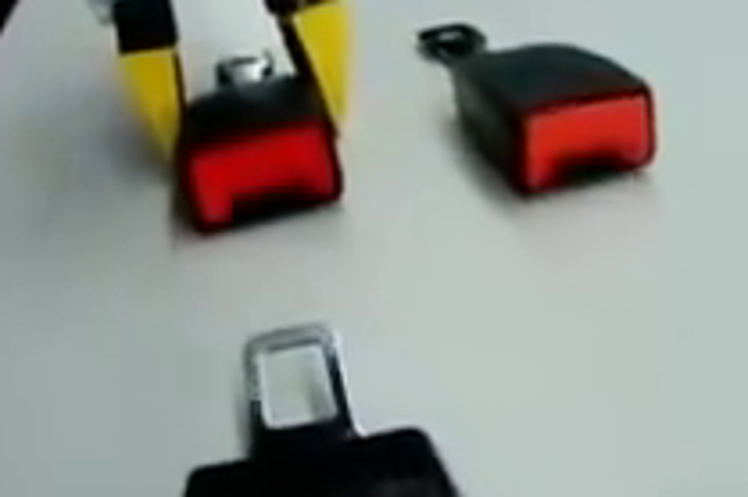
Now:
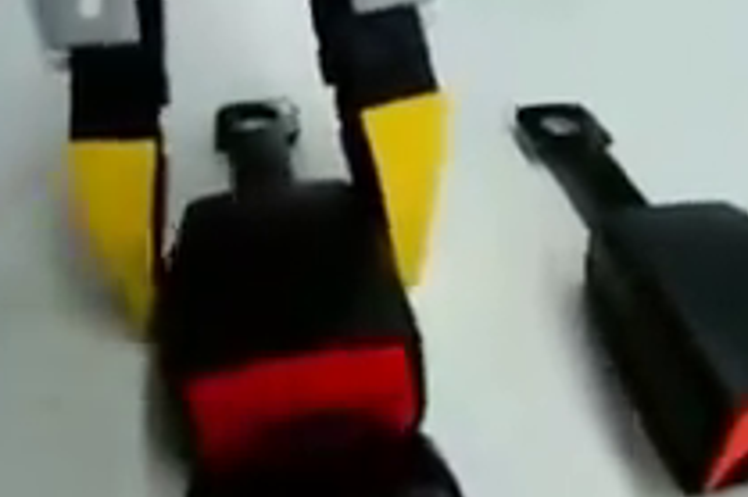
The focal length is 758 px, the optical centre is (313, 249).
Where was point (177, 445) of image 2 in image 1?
[190, 228]
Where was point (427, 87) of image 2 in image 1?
out of view
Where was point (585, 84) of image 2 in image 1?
[476, 15]
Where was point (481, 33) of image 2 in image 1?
out of view
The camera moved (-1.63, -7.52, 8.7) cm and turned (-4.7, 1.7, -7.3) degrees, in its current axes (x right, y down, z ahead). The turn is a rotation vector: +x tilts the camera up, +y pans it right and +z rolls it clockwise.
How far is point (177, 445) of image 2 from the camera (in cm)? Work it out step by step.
In image 1: (190, 228)
Lens distortion: small
Corrected for the turn = (190, 228) rotated by (4.7, -1.7, 7.3) degrees = (174, 148)
Disparity in y = 148 − 445 = -297 px
Pixels from centre = 148 − 249 = -101 px
Depth = (focal length × move down − pixels from centre × move ahead) ÷ disparity = (758 × (-7.52) − (-101) × 8.7) ÷ (-297) = (-5700.16 − (-878.7)) ÷ (-297) = -4821.46 ÷ (-297) = 16.2 cm
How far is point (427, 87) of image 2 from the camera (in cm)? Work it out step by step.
In image 1: out of view, so can't triangulate
Estimated depth ≈ 17.4 cm
